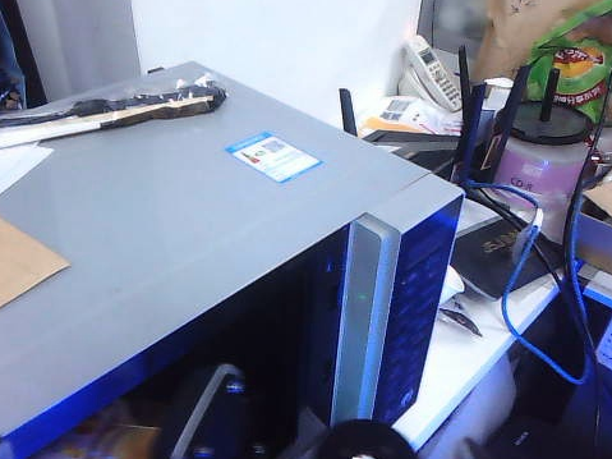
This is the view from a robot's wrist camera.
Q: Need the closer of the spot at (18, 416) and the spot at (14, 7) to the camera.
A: the spot at (18, 416)
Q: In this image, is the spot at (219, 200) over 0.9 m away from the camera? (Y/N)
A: N
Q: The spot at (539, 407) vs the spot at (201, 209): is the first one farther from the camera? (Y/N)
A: Y
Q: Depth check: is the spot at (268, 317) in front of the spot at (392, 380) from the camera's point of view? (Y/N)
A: Y
